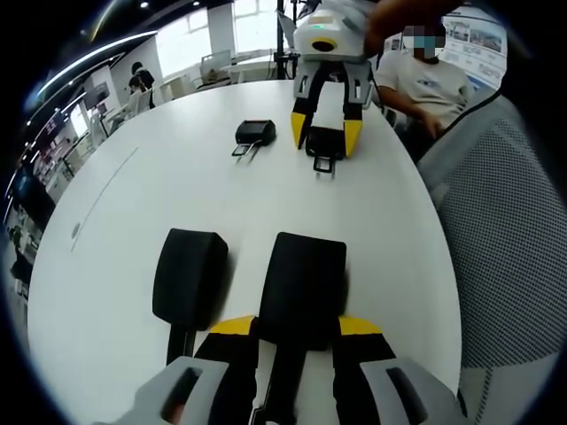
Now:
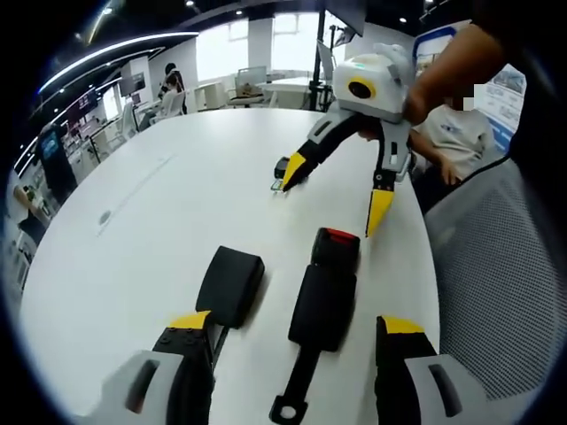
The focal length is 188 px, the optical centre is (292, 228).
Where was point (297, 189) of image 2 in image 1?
[263, 152]
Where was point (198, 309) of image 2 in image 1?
[154, 312]
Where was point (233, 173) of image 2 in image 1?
[193, 150]
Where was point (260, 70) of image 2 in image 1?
[224, 54]
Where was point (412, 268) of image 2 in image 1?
[414, 223]
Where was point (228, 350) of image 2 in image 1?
hidden
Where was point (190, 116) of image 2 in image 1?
[155, 109]
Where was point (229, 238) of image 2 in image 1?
[188, 219]
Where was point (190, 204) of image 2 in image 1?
[150, 192]
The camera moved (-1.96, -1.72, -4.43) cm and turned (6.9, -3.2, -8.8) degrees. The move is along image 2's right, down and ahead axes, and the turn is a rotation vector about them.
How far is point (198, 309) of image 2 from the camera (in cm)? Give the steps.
In image 1: (154, 312)
Lens distortion: too large to triangulate
Estimated depth ≈ 14.8 cm
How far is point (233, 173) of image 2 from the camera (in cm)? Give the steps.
In image 1: (193, 150)
Lens distortion: too large to triangulate
Estimated depth ≈ 33.1 cm
